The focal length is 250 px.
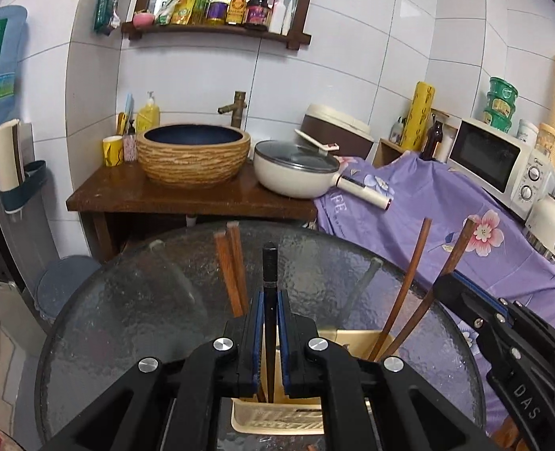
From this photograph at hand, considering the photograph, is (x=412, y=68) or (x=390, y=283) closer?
(x=390, y=283)

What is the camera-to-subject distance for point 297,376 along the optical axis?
0.065 m

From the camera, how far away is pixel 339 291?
1.517ft

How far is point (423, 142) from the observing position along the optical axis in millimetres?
948

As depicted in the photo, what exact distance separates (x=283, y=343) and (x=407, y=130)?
3.998 ft

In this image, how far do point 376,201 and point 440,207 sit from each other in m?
0.313

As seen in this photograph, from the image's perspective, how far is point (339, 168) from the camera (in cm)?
81.8

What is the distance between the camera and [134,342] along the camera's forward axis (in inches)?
11.12

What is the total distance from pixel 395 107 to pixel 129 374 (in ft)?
4.562

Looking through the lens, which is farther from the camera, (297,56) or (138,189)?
(297,56)

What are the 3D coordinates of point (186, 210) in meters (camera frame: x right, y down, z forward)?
(-0.254, -0.045, 0.649)

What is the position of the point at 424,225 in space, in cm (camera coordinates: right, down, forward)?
(12.8, -0.1, 18.6)

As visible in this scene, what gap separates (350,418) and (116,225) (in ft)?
2.915

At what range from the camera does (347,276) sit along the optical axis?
50.5 centimetres

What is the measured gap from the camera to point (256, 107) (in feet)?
3.168

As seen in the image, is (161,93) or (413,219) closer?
(413,219)

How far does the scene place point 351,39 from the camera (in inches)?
33.19

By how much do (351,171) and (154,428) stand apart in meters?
0.840

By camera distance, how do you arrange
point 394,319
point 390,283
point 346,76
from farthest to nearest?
point 346,76 > point 390,283 > point 394,319

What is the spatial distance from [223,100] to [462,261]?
1079 mm

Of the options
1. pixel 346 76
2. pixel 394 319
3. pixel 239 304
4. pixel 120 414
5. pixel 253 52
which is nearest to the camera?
pixel 120 414

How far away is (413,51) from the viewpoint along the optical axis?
35.09 inches

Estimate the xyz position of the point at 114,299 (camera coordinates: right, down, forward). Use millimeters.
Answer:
(-277, 123, 333)
